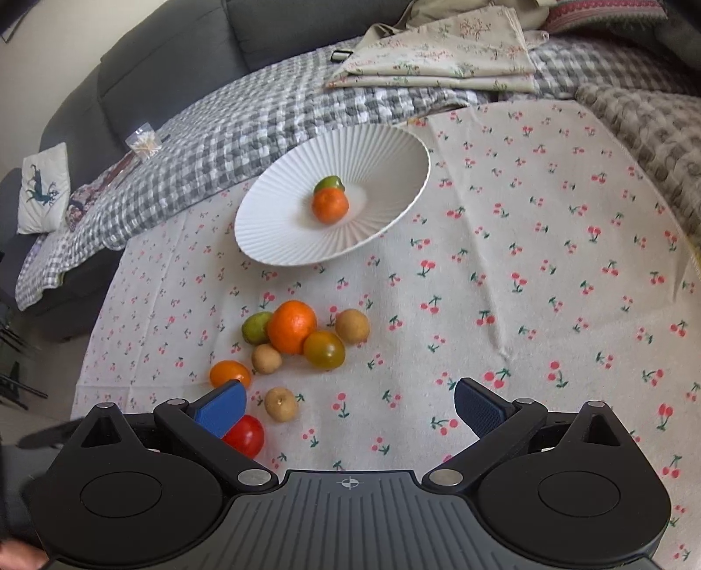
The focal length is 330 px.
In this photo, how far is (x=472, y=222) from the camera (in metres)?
0.28

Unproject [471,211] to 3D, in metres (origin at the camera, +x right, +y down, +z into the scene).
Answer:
(0.112, -0.085, 0.283)

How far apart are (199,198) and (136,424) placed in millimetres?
491

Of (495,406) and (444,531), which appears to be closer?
(444,531)

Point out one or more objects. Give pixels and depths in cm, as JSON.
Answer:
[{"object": "green fruit", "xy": [330, 183], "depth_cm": 33.2}, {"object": "white bowl", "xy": [386, 145], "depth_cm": 33.2}, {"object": "cherry cloth", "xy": [548, 272], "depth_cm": 22.4}, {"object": "mandarin", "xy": [330, 205], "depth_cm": 31.1}]

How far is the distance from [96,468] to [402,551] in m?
0.06

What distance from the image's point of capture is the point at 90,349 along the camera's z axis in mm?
418

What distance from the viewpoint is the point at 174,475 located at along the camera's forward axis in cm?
5.2

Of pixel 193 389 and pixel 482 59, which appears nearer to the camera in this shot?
pixel 193 389

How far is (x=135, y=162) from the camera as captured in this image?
29.61 inches

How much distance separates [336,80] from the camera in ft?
1.32

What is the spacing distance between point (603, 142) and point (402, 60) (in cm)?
29.9

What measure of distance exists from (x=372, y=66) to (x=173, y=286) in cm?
41.7

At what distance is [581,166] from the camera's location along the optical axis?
245 millimetres

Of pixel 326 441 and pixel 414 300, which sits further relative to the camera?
pixel 414 300

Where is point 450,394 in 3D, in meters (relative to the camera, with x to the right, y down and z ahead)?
(0.067, 0.062, 0.208)

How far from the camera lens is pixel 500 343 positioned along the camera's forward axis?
0.21 meters

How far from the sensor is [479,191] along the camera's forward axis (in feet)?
0.96
